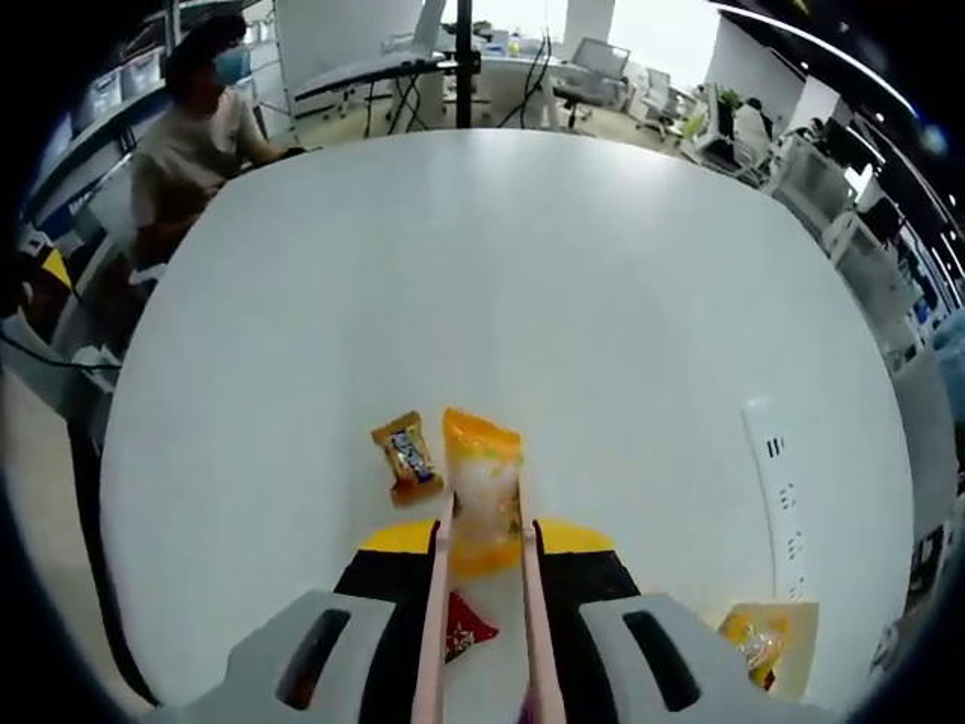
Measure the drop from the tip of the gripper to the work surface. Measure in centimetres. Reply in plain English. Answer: The tips are 2.3 cm up.
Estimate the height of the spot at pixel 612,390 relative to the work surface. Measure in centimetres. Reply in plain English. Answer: It's 0.0 cm up.
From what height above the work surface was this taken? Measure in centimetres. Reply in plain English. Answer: The camera is at 16.1 cm.
